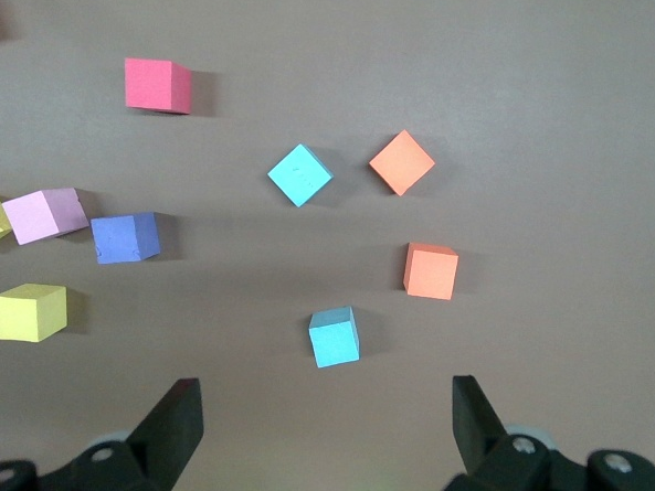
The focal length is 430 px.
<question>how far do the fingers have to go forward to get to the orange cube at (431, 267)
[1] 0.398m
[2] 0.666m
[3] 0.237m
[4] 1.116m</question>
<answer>[1] 0.398m</answer>
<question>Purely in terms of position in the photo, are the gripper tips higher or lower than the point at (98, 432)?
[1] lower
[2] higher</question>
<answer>[2] higher</answer>
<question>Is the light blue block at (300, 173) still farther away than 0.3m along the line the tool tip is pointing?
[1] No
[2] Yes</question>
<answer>[2] Yes</answer>
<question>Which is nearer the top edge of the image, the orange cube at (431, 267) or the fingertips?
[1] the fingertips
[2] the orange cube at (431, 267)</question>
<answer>[2] the orange cube at (431, 267)</answer>
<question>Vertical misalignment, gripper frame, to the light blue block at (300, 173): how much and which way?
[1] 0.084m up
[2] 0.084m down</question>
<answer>[1] 0.084m up</answer>
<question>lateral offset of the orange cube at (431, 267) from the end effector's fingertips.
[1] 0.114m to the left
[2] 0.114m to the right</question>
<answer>[2] 0.114m to the right</answer>
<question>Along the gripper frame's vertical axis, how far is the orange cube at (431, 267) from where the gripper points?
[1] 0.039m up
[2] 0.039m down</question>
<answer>[2] 0.039m down</answer>
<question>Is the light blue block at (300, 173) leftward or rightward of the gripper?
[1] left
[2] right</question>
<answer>[1] left</answer>
